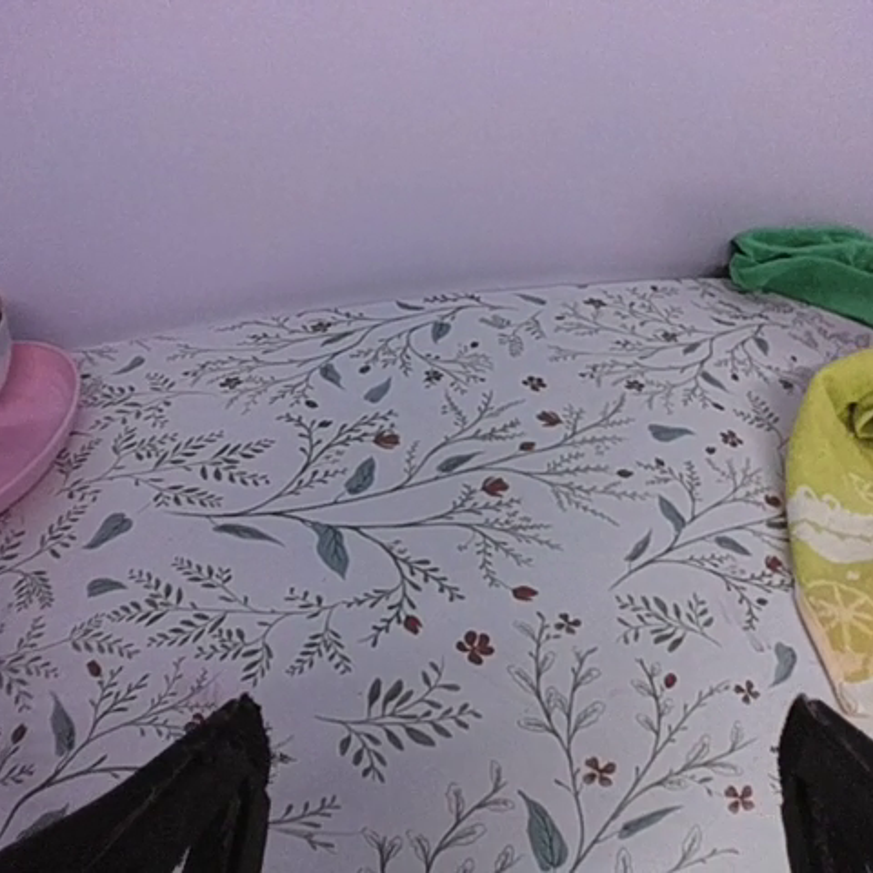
the pink bowl seen at (x=28, y=422) horizontal side vs hand:
left
end effector to the pink bowl seen at (x=28, y=422) axial:
23.3 cm
